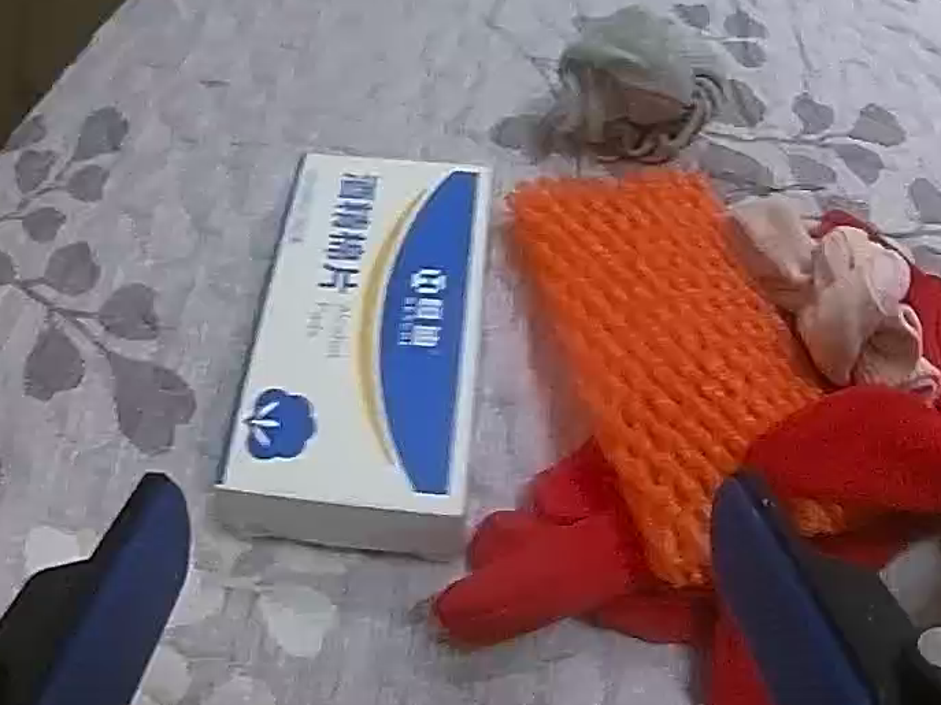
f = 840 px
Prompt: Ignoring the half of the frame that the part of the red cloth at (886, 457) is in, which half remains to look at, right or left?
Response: left

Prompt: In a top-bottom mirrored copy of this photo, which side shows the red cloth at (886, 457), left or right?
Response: right

